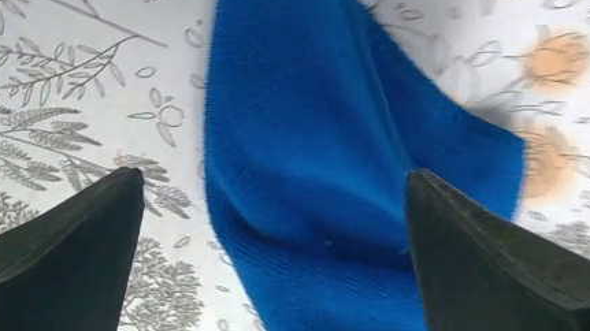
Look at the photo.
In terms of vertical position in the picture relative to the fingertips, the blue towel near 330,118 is further up.
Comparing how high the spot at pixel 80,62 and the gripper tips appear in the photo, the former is higher.
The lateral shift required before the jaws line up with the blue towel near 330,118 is 2 cm to the right.
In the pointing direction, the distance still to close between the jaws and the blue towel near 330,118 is 4 cm.
